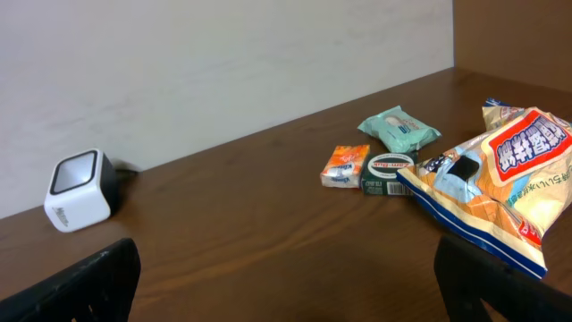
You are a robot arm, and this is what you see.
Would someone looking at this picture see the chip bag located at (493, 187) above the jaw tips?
yes
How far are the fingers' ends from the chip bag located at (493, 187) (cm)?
24.3
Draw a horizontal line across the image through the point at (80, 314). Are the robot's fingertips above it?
yes
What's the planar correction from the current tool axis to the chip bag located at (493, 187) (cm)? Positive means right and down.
(18.4, 5.6)
